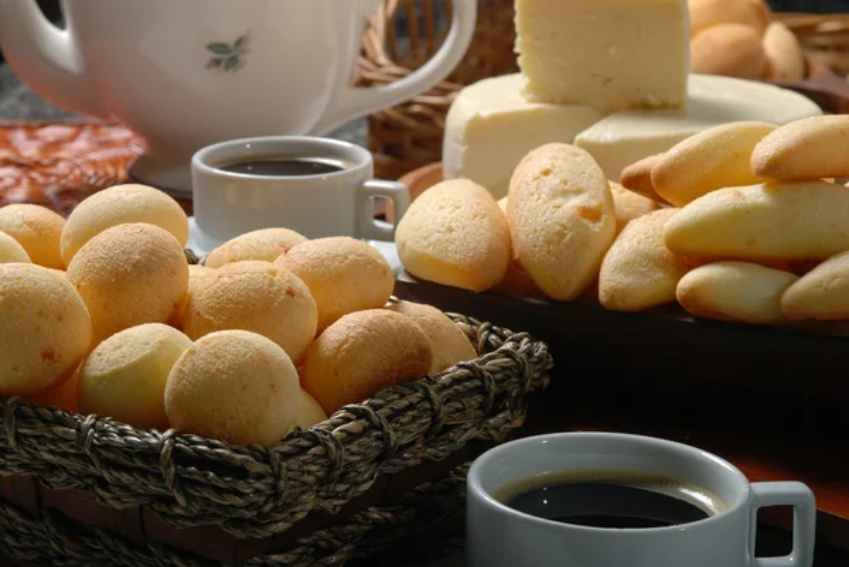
For the elongated biscuit at pixel column 561, row 218 and the white espresso cup at pixel column 290, row 193, which is farther from the camera?
=> the white espresso cup
Estimate the distance from the camera to the block of cheese at pixel column 696, row 116.
=> 0.791 m
Is the elongated biscuit at pixel column 561, row 218's width under 0.07 m? Write 1 for yes and 0 for no.
=> 1
For this photo, is the black coffee at pixel column 611, row 501 or the white saucer at pixel column 210, row 245 closer to the camera?
=> the black coffee
